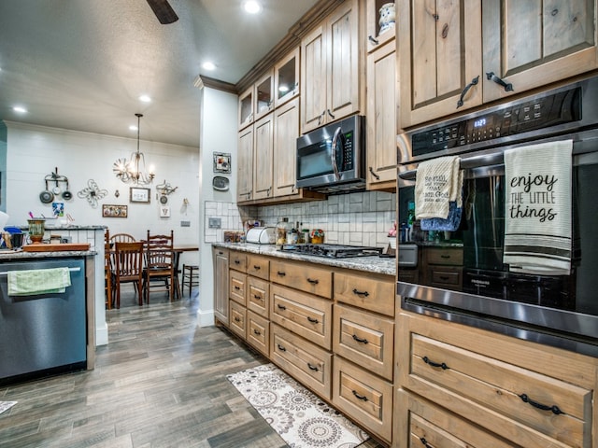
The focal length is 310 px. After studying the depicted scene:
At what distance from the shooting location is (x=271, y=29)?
254 centimetres

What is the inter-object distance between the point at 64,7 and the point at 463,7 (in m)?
2.70

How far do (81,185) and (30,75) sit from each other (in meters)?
2.29

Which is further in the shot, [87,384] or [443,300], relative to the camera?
[87,384]

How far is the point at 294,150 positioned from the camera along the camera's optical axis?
2627mm

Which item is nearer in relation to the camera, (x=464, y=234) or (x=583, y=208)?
(x=583, y=208)

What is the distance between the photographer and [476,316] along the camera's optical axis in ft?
3.51

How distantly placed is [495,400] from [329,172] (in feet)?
5.22

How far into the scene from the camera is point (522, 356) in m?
0.95

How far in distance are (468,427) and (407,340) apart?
34 cm

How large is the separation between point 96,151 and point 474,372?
6267 mm

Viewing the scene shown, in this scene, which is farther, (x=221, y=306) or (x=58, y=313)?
(x=221, y=306)

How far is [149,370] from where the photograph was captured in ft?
7.66

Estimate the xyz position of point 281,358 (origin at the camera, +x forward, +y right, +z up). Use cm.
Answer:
(217, -12, -95)

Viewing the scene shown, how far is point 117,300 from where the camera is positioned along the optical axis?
13.3 feet

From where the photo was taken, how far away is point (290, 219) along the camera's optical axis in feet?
10.7

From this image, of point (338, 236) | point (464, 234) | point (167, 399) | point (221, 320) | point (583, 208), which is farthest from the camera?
point (221, 320)

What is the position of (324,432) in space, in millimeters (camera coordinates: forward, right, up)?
(1619, 135, -1100)

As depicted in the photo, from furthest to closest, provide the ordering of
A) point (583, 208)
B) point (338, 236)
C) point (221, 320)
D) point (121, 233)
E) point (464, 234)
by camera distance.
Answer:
point (121, 233), point (221, 320), point (338, 236), point (464, 234), point (583, 208)

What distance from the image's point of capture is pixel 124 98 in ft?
12.8

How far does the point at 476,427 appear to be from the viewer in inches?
41.9

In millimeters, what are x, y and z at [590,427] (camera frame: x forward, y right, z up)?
(828, 787, -550)

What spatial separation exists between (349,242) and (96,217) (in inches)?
191
